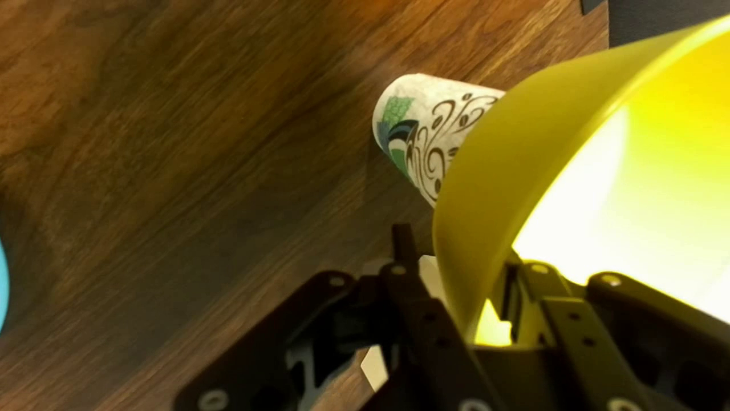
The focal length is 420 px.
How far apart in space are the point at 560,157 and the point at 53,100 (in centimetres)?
22.1

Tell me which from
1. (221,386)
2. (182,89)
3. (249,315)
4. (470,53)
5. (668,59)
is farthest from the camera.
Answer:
(249,315)

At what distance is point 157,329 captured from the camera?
0.285 m

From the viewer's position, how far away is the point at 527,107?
0.135m

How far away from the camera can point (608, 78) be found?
112mm

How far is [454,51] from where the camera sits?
283 mm

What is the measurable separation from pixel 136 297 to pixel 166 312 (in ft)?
0.079

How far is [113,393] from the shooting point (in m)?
0.294

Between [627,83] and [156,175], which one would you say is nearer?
[627,83]

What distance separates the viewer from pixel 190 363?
1.028 feet

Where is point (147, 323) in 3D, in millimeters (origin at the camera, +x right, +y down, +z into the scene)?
(-148, 78, 280)

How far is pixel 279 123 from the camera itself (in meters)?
0.253

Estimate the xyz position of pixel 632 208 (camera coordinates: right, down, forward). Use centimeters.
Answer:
(13.5, 0.0, 21.4)

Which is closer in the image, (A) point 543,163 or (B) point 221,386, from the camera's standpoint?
(B) point 221,386

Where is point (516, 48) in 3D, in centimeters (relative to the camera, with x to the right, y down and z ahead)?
(10.8, -11.6, 30.5)

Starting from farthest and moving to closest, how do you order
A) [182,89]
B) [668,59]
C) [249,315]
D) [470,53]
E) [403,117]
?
1. [249,315]
2. [470,53]
3. [403,117]
4. [182,89]
5. [668,59]

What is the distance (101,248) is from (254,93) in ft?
0.412

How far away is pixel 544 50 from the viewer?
1.044ft

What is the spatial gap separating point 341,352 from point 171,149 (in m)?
0.169

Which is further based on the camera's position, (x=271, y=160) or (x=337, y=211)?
(x=337, y=211)

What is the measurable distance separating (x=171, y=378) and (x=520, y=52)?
1.160ft

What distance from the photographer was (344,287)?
0.381ft

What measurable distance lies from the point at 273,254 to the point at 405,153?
0.125 meters
